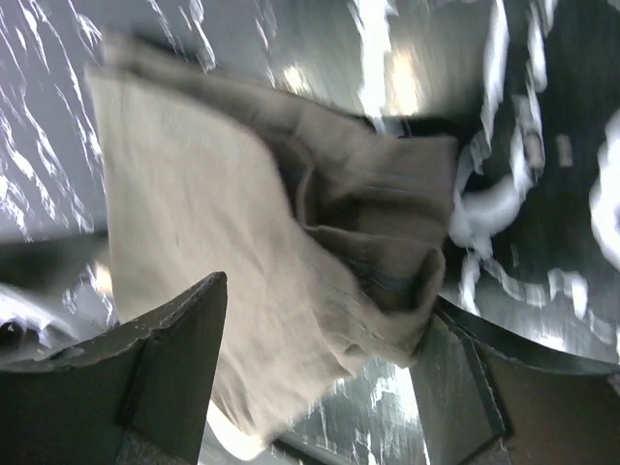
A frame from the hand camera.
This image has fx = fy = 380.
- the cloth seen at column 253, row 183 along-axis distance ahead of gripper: 1.5 in.
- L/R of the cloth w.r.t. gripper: Left.
